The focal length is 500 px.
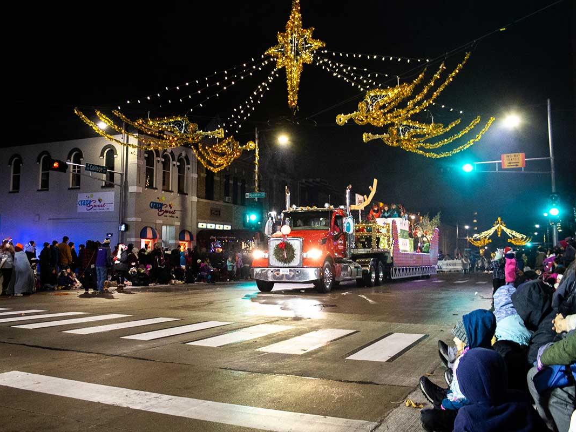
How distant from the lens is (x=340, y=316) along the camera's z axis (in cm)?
1107

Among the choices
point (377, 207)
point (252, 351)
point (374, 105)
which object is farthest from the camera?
point (377, 207)

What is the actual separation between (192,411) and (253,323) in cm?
543

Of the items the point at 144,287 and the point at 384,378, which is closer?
the point at 384,378

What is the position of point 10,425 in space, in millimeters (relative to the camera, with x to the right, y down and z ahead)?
(-2286, 1728, 4049)

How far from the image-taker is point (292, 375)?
19.1ft

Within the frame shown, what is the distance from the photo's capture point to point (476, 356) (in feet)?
9.49

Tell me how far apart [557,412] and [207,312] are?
8.95 m

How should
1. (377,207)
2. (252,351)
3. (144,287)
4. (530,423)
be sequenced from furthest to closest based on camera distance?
(377,207) > (144,287) > (252,351) > (530,423)

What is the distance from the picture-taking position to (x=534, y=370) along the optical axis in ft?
12.7

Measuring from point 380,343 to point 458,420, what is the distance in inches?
201

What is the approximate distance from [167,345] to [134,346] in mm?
483

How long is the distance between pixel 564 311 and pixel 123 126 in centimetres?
2652

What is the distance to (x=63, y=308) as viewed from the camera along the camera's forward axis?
12.3m

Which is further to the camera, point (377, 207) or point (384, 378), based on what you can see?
point (377, 207)

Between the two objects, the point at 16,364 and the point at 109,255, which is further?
the point at 109,255

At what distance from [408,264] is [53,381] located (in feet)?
73.9

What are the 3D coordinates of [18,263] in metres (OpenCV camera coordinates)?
(-8.93, 1.56, 16.29)

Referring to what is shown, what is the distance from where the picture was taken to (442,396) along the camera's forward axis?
415 centimetres

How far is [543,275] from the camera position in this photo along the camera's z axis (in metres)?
12.1

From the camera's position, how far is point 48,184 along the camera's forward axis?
31.0 metres

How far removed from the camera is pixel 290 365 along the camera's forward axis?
6298 mm

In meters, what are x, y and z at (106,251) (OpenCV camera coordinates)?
(-6.37, 1.26, 17.28)
